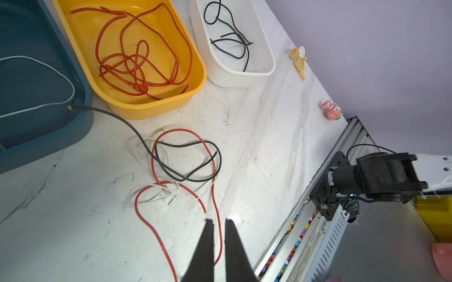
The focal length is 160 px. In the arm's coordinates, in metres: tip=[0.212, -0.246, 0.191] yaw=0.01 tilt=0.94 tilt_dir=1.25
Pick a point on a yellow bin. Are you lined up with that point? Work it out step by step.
Yellow bin: at (157, 107)
Where the gripper would land if lowered vertically: (174, 219)
Offset right in the image ≈ -0.047 m
Offset up in the image ≈ 0.138 m
Image right, in the arm's axes = (cos(yaw), sin(yaw)) = (cos(0.01), sin(0.01)) = (1.000, 0.010)
Image up, in the arm's axes = (-sin(yaw), cos(yaw)) = (-0.010, 1.000)
Move = offset right × image right + offset up × image up = -0.047 × (1.000, 0.010) + 0.138 × (-0.010, 1.000) = (-0.048, 0.138) m
Target = tip + move = (0.212, -0.246) + (-0.048, 0.138) = (0.164, -0.108) m
Length of the move = √((-0.048)² + 0.138²) = 0.146 m
Lined up (within 0.02 m)? 0.146 ≥ 0.02, so no
